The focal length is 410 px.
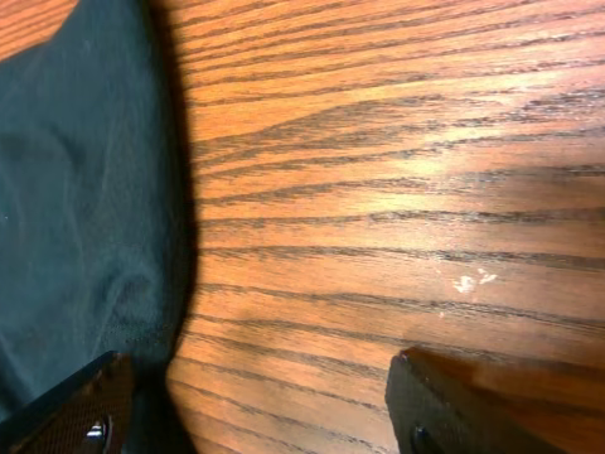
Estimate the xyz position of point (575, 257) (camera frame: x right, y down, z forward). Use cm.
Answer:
(5.3, 0.6, 8.5)

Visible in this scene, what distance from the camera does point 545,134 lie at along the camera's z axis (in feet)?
0.285

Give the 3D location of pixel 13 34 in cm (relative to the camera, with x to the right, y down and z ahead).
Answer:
(-13.9, -9.3, 18.1)

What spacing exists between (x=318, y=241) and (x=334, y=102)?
3.6 cm

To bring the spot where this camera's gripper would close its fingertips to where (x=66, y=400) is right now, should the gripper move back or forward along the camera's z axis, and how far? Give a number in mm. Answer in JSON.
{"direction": "back", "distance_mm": 31}

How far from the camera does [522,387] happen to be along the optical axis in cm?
9.1

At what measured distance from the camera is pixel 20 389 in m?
0.177

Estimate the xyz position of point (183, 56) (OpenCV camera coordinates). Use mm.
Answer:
(-39, -56, 131)

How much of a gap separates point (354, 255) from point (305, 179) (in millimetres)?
24

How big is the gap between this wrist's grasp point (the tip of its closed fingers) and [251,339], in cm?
2.9

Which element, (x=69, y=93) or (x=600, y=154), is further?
(x=69, y=93)

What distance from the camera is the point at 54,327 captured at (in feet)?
0.539

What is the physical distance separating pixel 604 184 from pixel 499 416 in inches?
1.92

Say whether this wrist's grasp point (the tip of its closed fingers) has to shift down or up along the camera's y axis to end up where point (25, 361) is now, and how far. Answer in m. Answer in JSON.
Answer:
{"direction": "down", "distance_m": 0.028}

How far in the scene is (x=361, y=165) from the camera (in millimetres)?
105

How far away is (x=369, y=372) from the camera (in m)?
0.106

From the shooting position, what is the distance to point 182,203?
5.15 inches

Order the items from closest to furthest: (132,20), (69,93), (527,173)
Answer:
(527,173), (132,20), (69,93)

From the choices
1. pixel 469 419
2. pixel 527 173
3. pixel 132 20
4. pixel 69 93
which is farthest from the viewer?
pixel 69 93

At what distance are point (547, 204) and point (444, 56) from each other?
0.039 meters

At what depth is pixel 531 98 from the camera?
0.088m

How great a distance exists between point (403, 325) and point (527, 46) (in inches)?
2.59

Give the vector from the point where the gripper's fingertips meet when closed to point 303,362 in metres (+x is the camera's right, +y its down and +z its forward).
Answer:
(0.010, 0.003, 0.020)

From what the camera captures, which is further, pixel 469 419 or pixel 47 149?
pixel 47 149

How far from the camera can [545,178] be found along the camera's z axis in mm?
87

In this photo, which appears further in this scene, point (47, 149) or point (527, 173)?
point (47, 149)

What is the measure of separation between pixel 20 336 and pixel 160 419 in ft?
0.308
